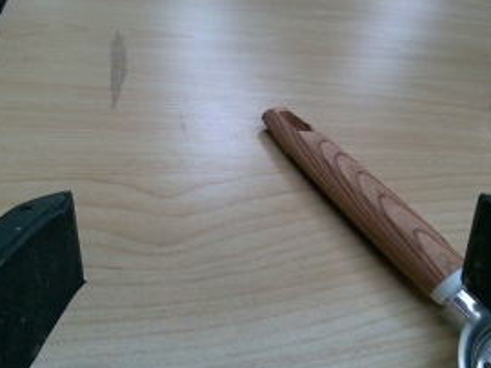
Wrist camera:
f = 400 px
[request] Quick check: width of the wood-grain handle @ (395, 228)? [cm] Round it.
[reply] 2 cm.
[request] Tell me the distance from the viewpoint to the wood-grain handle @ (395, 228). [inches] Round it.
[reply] 6 in.
